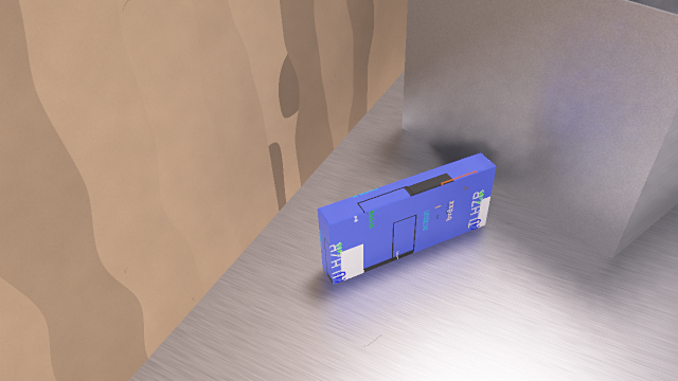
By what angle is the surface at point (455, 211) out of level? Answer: 90°.
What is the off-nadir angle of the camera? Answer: 50°.
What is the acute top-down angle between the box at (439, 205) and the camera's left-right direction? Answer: 25°.
